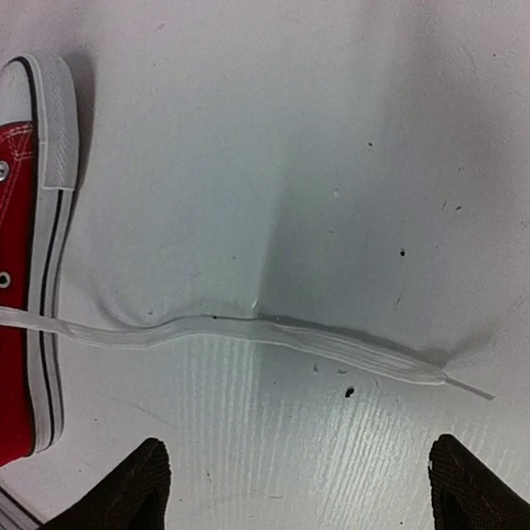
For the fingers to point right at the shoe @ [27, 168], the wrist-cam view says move up.
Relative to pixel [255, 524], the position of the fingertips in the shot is higher.
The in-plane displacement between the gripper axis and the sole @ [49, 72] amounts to 13.4 cm left and 11.1 cm up.
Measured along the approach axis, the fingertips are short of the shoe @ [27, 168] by 9.7 cm.
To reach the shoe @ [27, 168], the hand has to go left.
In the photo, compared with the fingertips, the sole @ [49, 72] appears higher.
